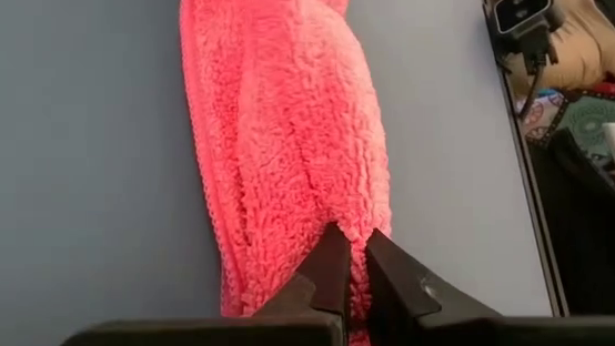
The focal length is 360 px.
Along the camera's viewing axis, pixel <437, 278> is 7.1 cm out.
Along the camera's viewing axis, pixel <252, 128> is 11.3 cm out.
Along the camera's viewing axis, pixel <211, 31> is 13.2 cm out.
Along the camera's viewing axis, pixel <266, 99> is 11.5 cm out.
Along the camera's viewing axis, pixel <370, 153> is 10.3 cm out.
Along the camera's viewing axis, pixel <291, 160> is 10.7 cm out.
